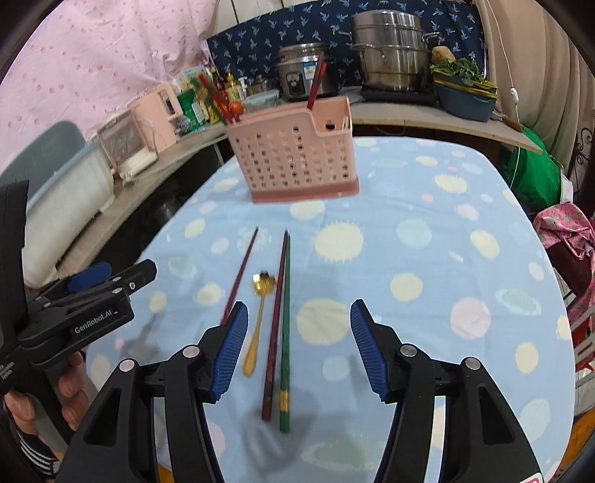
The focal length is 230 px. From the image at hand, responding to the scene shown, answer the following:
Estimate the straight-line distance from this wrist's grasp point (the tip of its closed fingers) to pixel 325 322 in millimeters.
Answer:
98

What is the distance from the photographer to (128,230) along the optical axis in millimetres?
665

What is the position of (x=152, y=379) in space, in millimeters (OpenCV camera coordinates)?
(-54, 48, 62)

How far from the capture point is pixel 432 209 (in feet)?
0.94

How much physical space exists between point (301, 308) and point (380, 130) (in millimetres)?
563

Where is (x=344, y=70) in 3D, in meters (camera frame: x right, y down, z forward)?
(0.231, -0.907, 0.885)

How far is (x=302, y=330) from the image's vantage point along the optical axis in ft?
0.71

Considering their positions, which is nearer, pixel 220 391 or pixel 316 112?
pixel 220 391

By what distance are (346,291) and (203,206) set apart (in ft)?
1.11

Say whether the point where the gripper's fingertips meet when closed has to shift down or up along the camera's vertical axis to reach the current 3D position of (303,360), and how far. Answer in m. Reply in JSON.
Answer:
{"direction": "down", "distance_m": 0.065}

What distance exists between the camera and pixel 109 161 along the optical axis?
547 mm

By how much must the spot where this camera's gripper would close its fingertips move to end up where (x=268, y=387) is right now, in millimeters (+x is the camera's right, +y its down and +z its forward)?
(-29, 87, 50)

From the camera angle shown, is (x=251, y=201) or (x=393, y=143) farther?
(x=393, y=143)

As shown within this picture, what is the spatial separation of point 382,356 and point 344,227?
23.9 centimetres

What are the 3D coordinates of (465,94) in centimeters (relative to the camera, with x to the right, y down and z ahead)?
(49.0, -45.7, 42.5)

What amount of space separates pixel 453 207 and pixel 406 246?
0.12 m

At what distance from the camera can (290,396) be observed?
0.564 feet

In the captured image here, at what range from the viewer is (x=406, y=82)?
0.57m

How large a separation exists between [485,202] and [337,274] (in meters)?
0.28

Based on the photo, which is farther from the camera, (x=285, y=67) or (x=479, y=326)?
(x=285, y=67)

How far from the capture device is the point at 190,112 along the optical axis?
0.73 meters

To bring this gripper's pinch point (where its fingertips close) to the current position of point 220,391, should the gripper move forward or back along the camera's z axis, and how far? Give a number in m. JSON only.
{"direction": "back", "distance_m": 0.063}

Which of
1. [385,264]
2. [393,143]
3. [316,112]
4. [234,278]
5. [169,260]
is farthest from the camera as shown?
[393,143]

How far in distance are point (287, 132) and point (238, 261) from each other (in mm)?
189

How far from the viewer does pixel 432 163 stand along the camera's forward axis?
0.38 meters

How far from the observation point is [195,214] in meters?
0.42

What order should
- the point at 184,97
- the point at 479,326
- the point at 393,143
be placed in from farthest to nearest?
the point at 184,97
the point at 393,143
the point at 479,326
